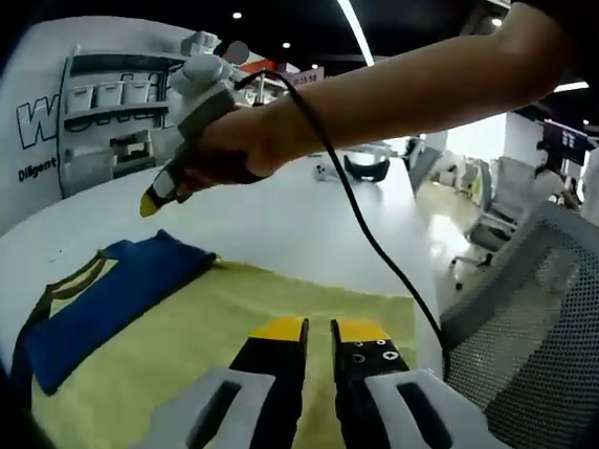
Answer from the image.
point column 270, row 246 further from lens than point column 453, row 249
Return a boolean.
False
dist point column 322, row 318 to point column 294, row 76? Tell me briefly.
Just about 233.2 cm.
How much greater is the camera distance to point column 294, row 76 than to point column 273, row 335? Tell me briefly.
Just about 181.4 cm.
distance camera point column 322, row 318
Tell me briefly.
It's 19.7 cm away.
For this image, determine the depth of point column 361, row 163. Tell me briefly.
Looks like 114.6 cm.
Depth of point column 155, row 72 from the viewer? Tell me briefly.
Its depth is about 195.5 cm.
